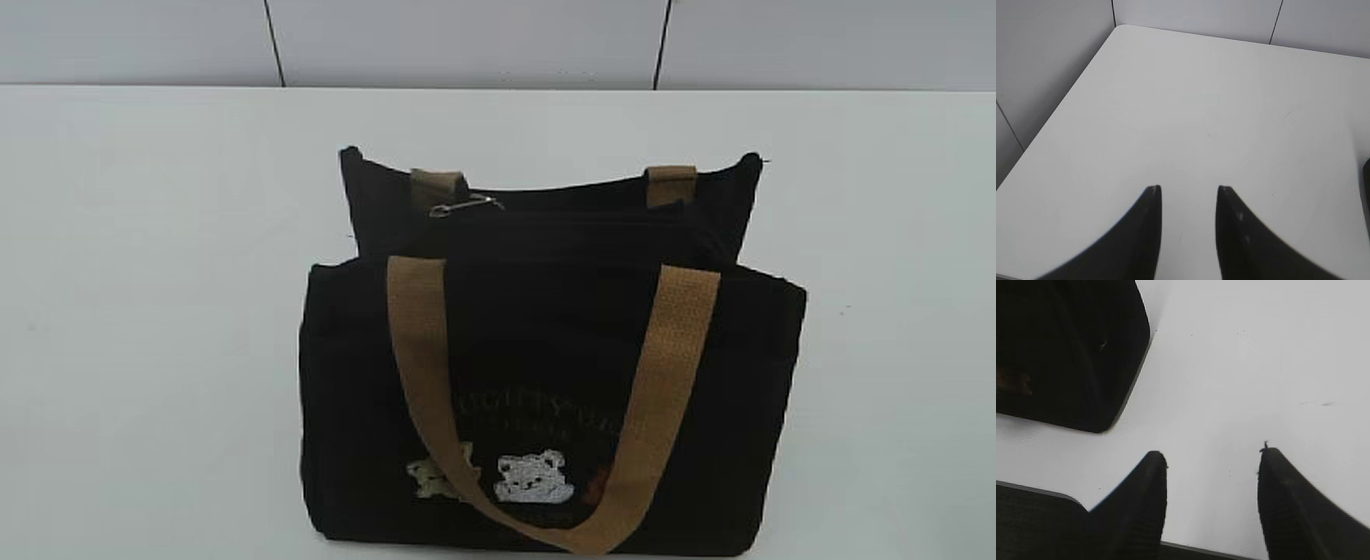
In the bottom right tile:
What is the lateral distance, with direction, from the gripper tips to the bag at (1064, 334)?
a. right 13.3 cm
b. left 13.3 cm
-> b.
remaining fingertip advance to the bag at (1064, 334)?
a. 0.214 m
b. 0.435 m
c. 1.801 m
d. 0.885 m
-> a.
